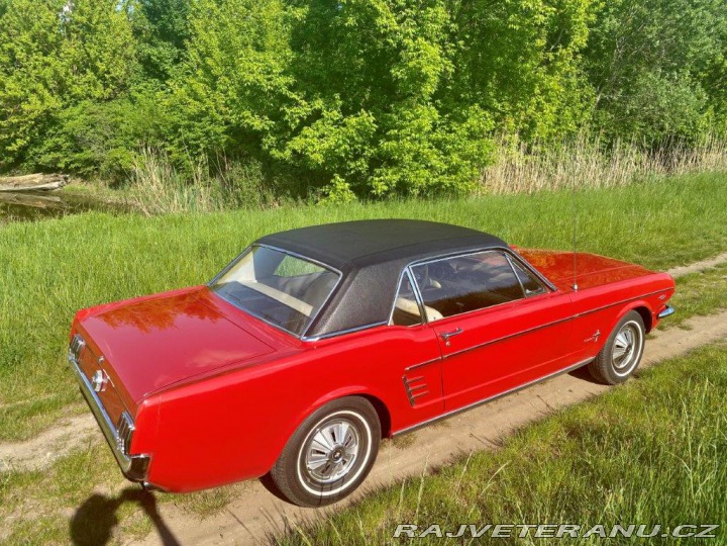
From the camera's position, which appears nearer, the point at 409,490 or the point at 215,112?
the point at 409,490

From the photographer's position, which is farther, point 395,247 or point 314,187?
point 314,187

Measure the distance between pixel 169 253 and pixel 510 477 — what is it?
5.42m

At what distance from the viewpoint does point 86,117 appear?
87.5 ft

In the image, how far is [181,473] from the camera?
8.05 feet

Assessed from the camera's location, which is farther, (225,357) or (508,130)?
(508,130)

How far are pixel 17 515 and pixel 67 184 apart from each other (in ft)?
93.3

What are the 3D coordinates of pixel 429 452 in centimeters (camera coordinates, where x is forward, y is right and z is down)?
(342, 44, 119)

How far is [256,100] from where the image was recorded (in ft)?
50.3

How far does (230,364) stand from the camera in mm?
2662

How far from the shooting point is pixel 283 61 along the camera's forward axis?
1509 cm

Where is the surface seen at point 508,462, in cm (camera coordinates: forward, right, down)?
(304, 85, 112)

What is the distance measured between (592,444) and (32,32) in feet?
117

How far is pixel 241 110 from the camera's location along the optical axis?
51.1 ft

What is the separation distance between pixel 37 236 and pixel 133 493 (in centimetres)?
686

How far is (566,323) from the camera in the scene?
12.8ft

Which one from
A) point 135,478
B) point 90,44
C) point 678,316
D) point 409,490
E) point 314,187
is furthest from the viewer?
point 90,44

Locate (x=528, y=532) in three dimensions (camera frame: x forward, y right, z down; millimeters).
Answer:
(2270, 728, 1141)

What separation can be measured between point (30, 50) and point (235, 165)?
67.9 ft

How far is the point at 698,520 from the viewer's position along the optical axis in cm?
235

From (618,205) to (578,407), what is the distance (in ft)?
29.1

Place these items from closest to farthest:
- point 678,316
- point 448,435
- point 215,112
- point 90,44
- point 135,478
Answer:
point 135,478 < point 448,435 < point 678,316 < point 215,112 < point 90,44

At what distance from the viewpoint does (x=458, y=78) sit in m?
15.4
